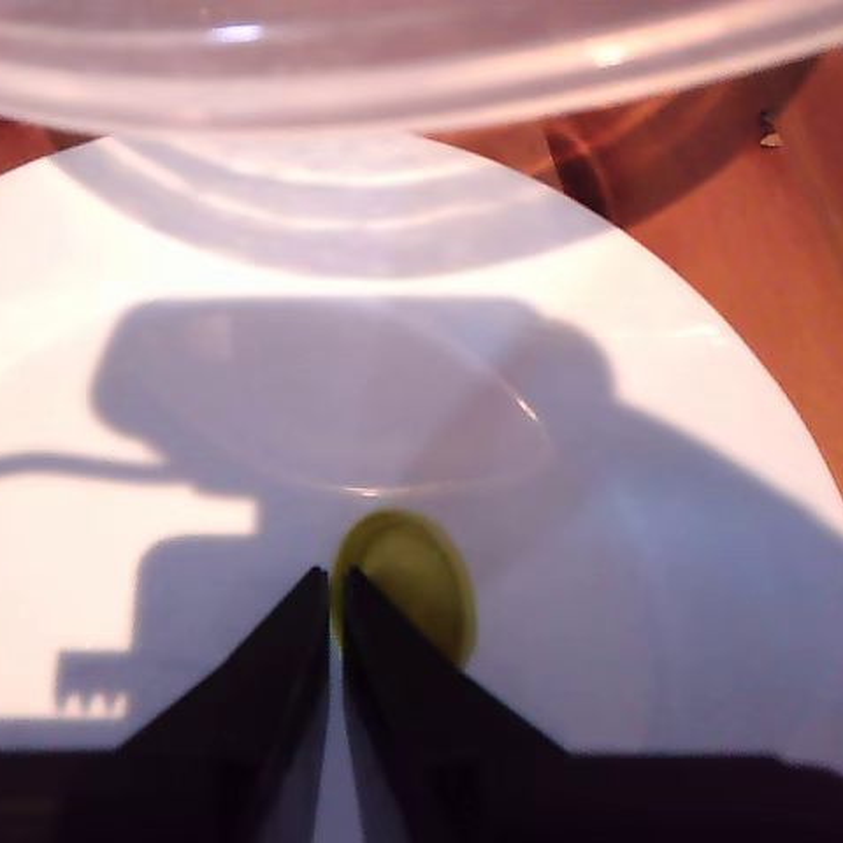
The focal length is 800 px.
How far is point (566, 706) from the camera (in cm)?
13.7
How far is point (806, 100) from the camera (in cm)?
17.2
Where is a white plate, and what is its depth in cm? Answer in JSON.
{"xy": [113, 396], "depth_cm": 15.3}
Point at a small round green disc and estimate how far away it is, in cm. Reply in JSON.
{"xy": [399, 548], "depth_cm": 14.4}
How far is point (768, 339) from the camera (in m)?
0.16
